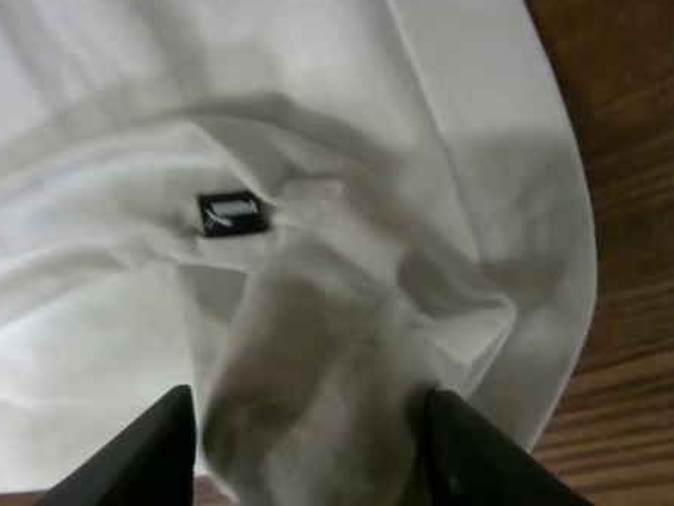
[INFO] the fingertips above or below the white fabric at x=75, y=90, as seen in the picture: below
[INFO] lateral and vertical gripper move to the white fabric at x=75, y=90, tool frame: left 7.0 centimeters, up 4.9 centimeters
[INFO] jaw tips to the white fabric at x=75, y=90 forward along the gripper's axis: 7.2 centimeters
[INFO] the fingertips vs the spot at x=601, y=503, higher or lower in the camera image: higher
